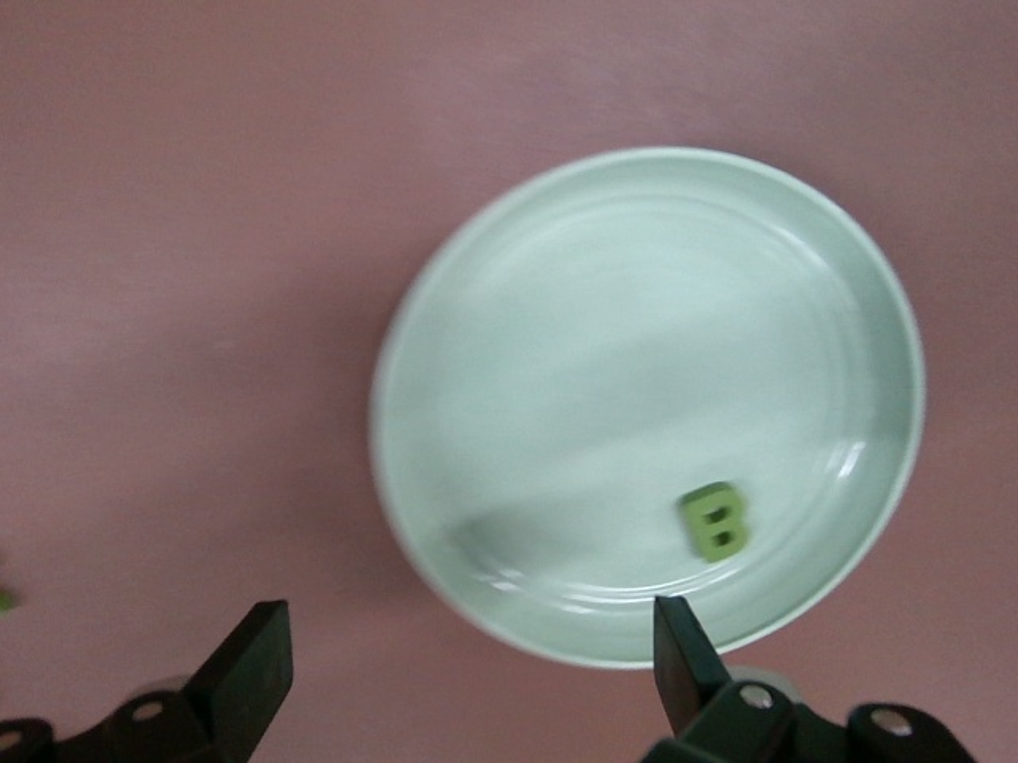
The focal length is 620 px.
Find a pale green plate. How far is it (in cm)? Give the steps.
Position in the image: (659, 325)
Edge pixels: (374, 460), (920, 351)
Span in pixels = √((920 − 374)² + (460 − 351)²) = 557 px
True span ≈ 19.7 cm
Distance = focal length × true span ÷ span in pixels = 620 × 19.7 ÷ 557 = 21.9 cm
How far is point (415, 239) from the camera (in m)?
0.227
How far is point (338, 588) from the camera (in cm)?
26.6
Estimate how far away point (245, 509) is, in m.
0.255
